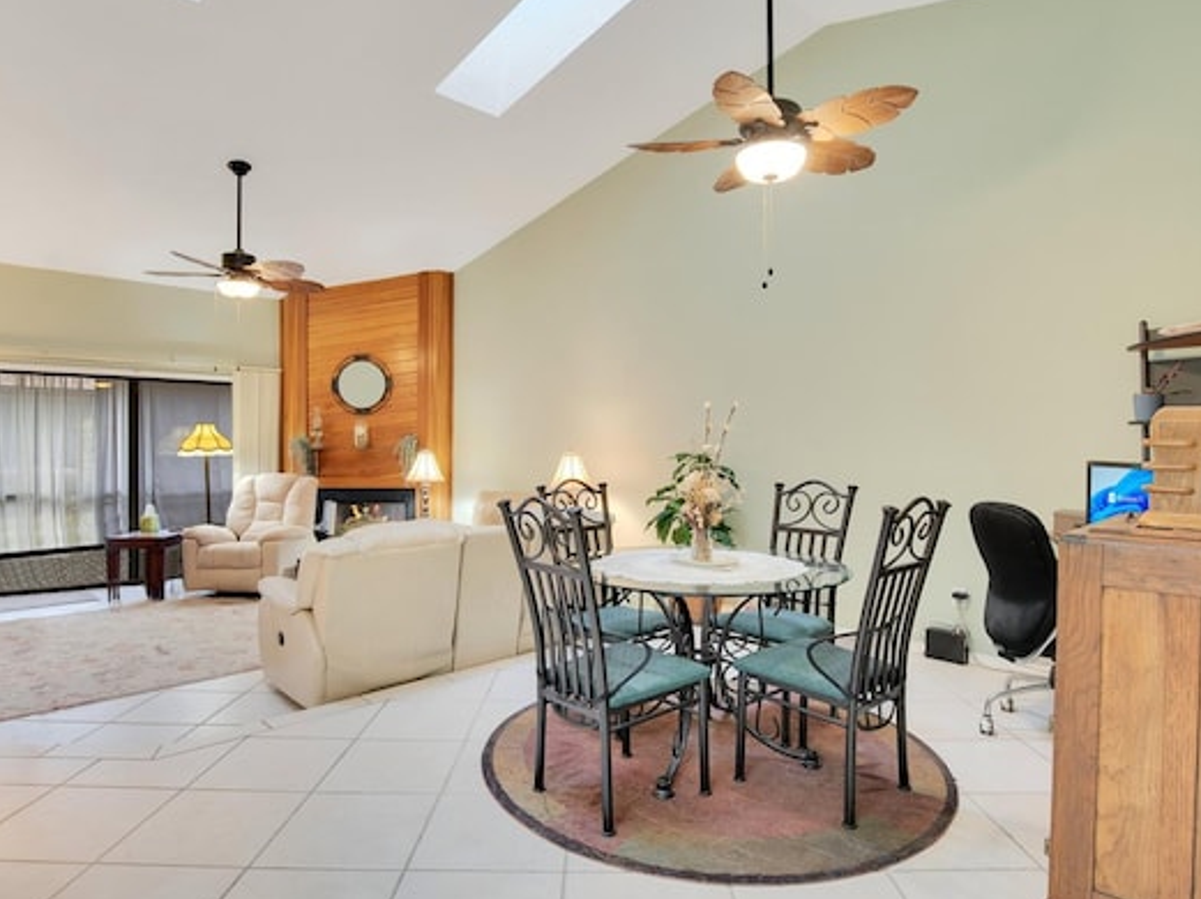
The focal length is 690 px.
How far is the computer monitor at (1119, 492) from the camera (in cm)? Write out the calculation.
Endpoints: (1086, 483), (1151, 483)
Real size ≈ 30.2 cm
Size in the image = 1151 − 1086 = 65 px
Depth = focal length × real size / size in the image = 690 × 30.2 / 65 = 320.6 cm
